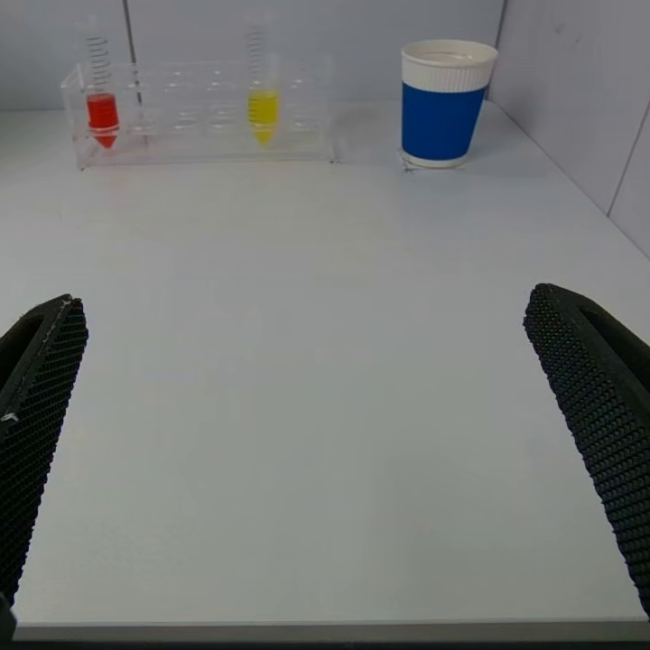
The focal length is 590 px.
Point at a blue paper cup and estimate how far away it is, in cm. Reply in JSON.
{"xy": [447, 66], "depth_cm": 45.7}
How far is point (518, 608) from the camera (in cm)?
21.6
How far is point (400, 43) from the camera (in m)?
0.638
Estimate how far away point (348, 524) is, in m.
0.246
